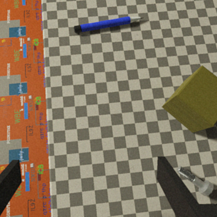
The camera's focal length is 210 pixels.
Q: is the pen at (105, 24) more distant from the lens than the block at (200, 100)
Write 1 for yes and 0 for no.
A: 1
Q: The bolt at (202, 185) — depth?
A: 21.4 cm
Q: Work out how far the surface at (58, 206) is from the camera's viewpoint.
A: 20.8 cm
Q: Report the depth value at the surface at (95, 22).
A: 25.6 cm
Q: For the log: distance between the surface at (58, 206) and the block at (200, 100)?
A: 17.6 cm
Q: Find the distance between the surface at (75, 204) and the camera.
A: 21.0 cm
